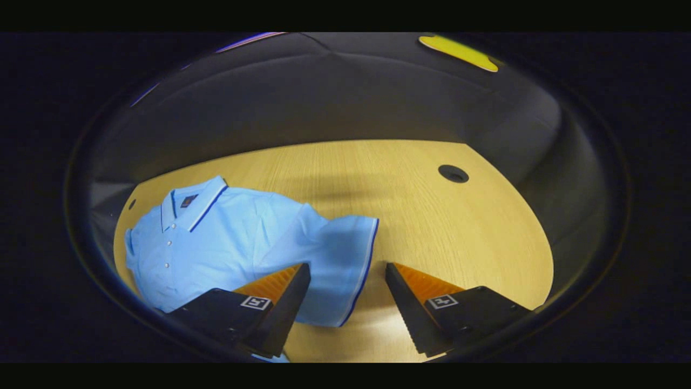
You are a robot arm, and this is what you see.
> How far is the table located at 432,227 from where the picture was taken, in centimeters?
19.3 centimeters
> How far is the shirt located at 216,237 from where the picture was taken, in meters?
0.173 meters
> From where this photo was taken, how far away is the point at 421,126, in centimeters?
32.0 centimeters
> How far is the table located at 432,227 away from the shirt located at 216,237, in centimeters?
27.9 centimeters
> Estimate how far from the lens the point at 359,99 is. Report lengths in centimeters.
25.3 centimeters
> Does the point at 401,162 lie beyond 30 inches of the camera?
No
